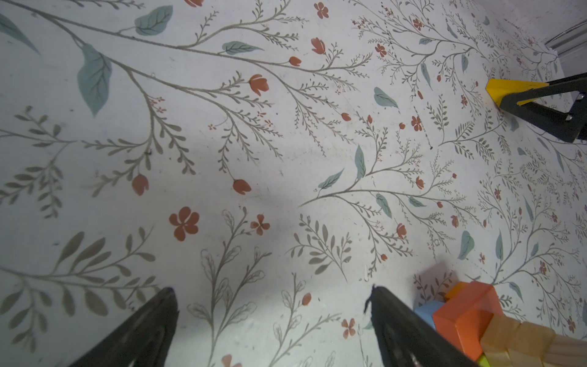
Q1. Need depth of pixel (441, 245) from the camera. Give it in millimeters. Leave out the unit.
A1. 195

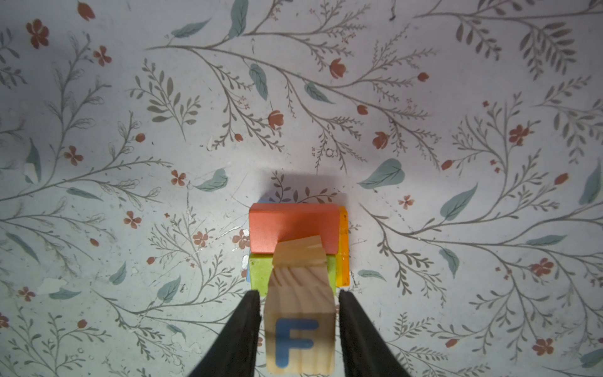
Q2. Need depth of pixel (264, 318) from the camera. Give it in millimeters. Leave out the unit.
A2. 85

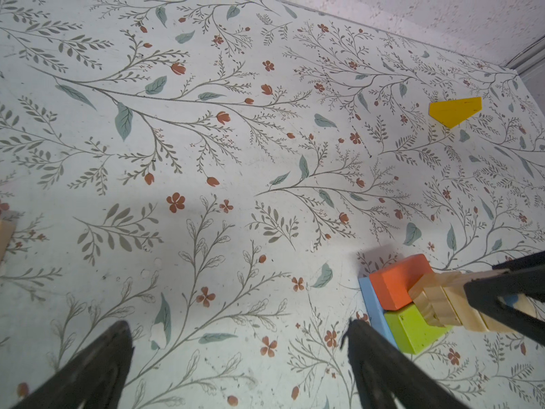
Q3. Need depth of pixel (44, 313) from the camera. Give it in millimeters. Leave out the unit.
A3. 135

